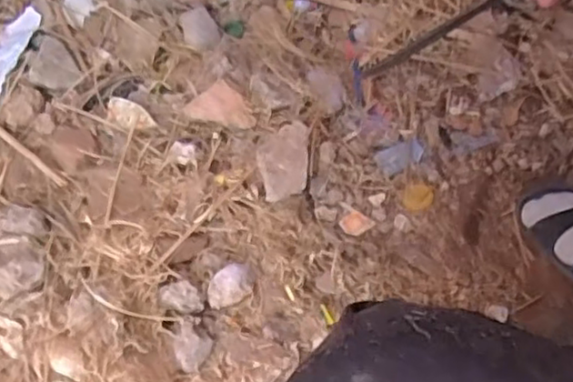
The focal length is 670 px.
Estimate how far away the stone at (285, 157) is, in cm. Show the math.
Edges: (283, 125), (281, 201)
Actual span ≈ 9.7 cm
Apparent span = √((283 − 281)² + (201 − 125)²) = 76 px
Depth = focal length × actual span / apparent span = 670 × 9.7 / 76 = 85.5 cm
